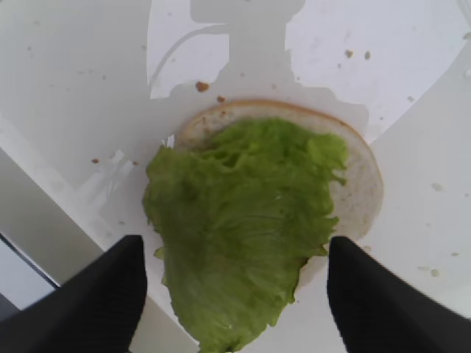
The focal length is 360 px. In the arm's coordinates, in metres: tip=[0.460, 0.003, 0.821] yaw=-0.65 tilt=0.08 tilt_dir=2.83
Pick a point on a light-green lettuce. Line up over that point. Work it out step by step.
Light-green lettuce: at (243, 221)
Spot straight below the gripper: (239, 244)
Offset right in the image: about 0.001 m
Offset up in the image: about 0.008 m
Image right, in the arm's axes = (cos(yaw), sin(yaw)) = (cos(-0.65), sin(-0.65)) = (0.796, -0.605)
Image up, in the arm's axes = (-sin(yaw), cos(yaw)) = (0.605, 0.796)
Move = offset right * image right + offset up * image up = 0.001 * (0.796, -0.605) + 0.008 * (0.605, 0.796) = (0.006, 0.006) m
New position = tip + move = (0.460, 0.003) + (0.006, 0.006) = (0.466, 0.009) m
Length of the move = sqrt(0.006^2 + 0.006^2) = 0.008 m
Already lined up (within 0.02 m)? 0.008 < 0.02, so yes
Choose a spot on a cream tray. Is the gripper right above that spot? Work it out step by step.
Cream tray: at (412, 89)
Spot straight below the gripper: (239, 244)
Offset right in the image: about 0.062 m
Offset up in the image: about 0.050 m
Image right, in the arm's axes = (cos(yaw), sin(yaw)) = (cos(-0.65), sin(-0.65)) = (0.796, -0.605)
Image up, in the arm's axes = (-sin(yaw), cos(yaw)) = (0.605, 0.796)
Move = offset right * image right + offset up * image up = 0.062 * (0.796, -0.605) + 0.050 * (0.605, 0.796) = (0.080, 0.002) m
New position = tip + move = (0.460, 0.003) + (0.080, 0.002) = (0.540, 0.005) m
Length of the move = sqrt(0.080^2 + 0.002^2) = 0.080 m
Lined up (within 0.02 m)? 0.080 >= 0.02, so no
